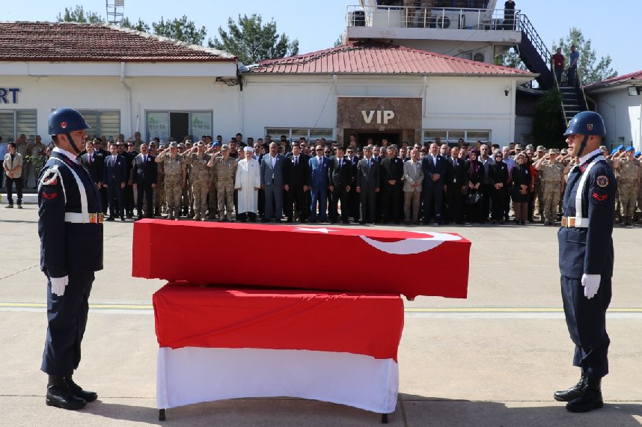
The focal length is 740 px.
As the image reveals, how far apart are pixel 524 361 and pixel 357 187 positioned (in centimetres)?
1212

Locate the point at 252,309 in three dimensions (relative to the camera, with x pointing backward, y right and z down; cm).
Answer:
(-471, -43, 61)

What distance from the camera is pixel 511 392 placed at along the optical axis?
17.6 ft

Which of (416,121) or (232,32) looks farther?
(232,32)

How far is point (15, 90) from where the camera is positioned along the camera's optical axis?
2521 cm

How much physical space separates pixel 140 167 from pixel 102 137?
764 centimetres

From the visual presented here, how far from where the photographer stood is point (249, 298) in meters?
4.70

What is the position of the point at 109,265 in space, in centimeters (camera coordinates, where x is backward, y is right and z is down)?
(-1104, -309, 77)

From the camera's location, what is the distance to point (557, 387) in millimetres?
5495

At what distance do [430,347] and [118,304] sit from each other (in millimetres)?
3691

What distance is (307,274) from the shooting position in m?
4.83

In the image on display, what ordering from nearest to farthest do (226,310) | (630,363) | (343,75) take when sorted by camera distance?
1. (226,310)
2. (630,363)
3. (343,75)

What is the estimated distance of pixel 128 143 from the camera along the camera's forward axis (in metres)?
20.4

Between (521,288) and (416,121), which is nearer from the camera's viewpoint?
(521,288)

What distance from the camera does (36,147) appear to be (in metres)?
23.7

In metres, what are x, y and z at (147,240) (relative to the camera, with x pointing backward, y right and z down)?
(-4.81, -1.11, 0.17)

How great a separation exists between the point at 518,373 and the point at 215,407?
7.87 feet

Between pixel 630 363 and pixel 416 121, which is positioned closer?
pixel 630 363

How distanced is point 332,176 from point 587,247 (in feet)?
43.5

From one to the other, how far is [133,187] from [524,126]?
19144 mm

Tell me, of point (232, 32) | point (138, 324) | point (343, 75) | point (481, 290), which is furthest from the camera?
point (232, 32)

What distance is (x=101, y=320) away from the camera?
7588 mm

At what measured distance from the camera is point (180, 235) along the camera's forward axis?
187 inches
